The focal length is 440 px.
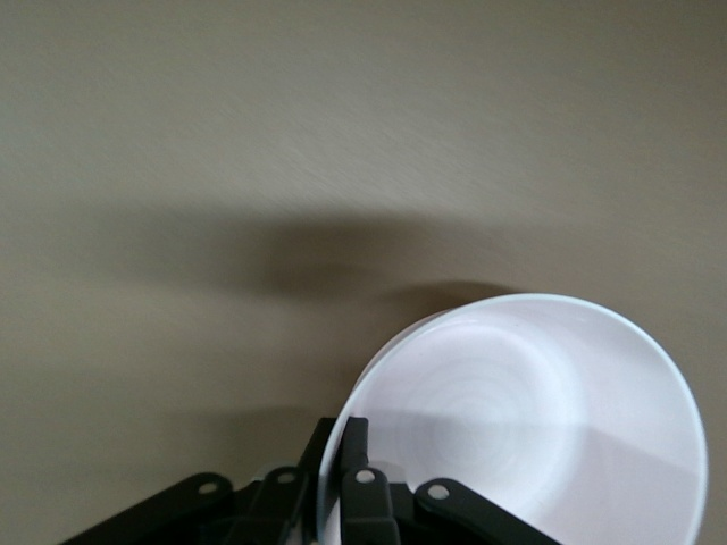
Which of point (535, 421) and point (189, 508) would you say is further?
point (535, 421)

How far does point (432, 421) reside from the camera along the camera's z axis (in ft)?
0.582

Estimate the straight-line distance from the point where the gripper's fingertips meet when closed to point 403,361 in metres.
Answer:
0.039

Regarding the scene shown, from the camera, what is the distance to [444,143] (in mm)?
161

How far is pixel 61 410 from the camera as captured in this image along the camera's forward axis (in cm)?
17.3

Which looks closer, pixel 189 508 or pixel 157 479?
pixel 189 508

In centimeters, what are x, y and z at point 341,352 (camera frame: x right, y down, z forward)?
(-1.0, 2.9, 17.2)

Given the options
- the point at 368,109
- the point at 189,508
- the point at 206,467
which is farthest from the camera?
the point at 206,467

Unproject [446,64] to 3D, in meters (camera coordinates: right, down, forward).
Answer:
(0.029, -0.076, 0.157)

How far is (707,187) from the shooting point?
0.539ft

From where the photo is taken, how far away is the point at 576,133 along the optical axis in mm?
161

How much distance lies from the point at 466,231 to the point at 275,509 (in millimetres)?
112

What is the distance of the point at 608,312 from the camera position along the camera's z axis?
0.131 m

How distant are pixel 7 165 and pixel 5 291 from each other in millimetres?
47

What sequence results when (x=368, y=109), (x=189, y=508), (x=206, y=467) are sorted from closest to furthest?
(x=189, y=508) < (x=368, y=109) < (x=206, y=467)

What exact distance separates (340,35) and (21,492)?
21.8cm

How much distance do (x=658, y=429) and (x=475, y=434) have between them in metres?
0.064

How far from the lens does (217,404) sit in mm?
174

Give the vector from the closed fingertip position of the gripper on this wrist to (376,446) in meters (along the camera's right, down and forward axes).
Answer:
(0.014, 0.005, 0.010)

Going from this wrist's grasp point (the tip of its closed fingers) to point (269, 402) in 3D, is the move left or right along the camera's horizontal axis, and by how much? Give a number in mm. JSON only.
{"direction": "left", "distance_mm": 28}

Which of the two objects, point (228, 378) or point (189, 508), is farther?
point (228, 378)

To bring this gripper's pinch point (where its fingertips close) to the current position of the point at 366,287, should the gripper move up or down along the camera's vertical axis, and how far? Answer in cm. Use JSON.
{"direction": "up", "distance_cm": 5.8}

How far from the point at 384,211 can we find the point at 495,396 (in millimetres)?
87

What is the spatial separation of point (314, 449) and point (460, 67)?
0.139 metres

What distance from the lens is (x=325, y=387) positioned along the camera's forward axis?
17.4cm

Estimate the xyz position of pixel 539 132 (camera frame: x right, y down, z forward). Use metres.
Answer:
(0.063, -0.053, 0.161)

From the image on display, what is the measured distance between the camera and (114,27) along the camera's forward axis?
15.3 centimetres
